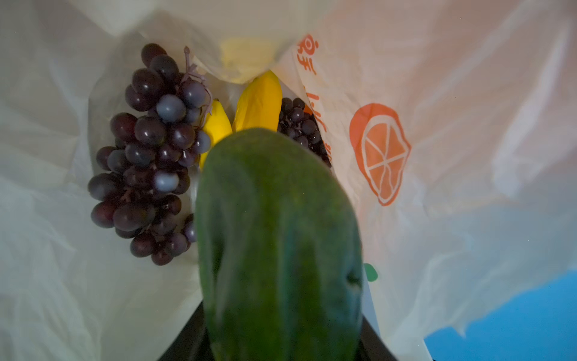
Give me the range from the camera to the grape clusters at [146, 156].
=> Approximately 144 mm
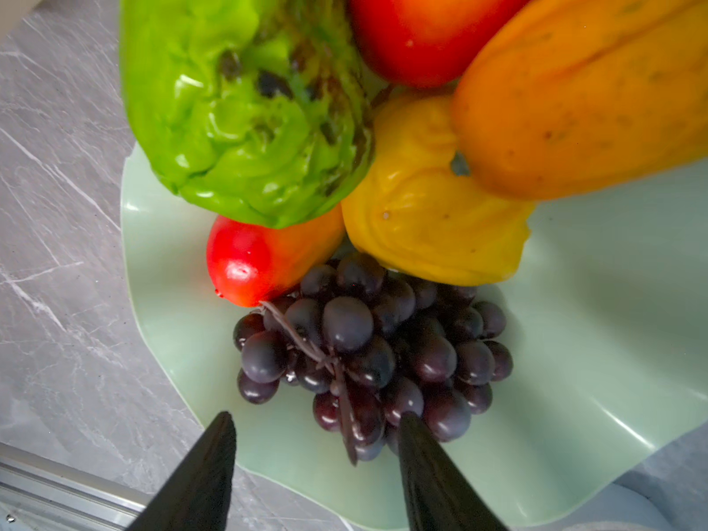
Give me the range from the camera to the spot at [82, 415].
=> Approximately 235 mm
